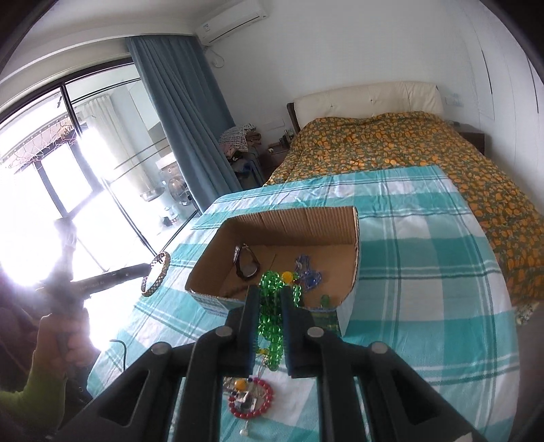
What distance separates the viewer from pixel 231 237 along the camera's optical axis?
48.5 centimetres

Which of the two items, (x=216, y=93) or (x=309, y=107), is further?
(x=216, y=93)

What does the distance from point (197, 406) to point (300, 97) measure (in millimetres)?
2535

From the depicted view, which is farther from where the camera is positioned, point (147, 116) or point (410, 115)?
point (147, 116)

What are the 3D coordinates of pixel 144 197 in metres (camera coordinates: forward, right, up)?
(2.687, -1.837, 0.563)

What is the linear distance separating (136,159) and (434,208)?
11.501 ft

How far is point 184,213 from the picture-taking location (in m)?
2.763

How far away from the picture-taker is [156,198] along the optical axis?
2.726 m

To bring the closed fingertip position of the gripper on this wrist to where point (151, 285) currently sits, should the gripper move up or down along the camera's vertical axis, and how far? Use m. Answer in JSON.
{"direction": "down", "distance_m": 0.032}

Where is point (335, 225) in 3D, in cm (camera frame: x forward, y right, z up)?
(38.0, 12.7, 1.9)

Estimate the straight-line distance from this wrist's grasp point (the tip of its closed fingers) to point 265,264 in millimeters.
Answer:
316

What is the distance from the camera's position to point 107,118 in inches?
81.09

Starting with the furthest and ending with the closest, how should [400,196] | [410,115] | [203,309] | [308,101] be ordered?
[308,101], [410,115], [400,196], [203,309]

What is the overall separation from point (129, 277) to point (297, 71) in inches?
96.97

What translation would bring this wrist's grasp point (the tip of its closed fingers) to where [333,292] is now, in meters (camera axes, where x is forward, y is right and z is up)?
(0.198, 0.107, -0.059)

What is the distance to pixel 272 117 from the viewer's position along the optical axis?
2255 millimetres

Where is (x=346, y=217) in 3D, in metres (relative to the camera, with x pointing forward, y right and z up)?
(0.357, 0.142, 0.033)

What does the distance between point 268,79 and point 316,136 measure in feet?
3.237

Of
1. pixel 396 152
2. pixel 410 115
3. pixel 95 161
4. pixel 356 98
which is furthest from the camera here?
pixel 95 161

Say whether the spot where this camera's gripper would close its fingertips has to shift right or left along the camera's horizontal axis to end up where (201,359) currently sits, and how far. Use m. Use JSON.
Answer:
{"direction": "left", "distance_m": 0.024}

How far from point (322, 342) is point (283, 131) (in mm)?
2623

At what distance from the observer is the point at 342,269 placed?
0.357 metres

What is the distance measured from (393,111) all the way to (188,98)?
6.579 ft

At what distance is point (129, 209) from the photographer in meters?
2.566

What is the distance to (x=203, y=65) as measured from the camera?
1.876 m

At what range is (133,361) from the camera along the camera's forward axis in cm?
33.7

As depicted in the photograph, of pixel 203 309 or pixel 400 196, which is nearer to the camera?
pixel 203 309
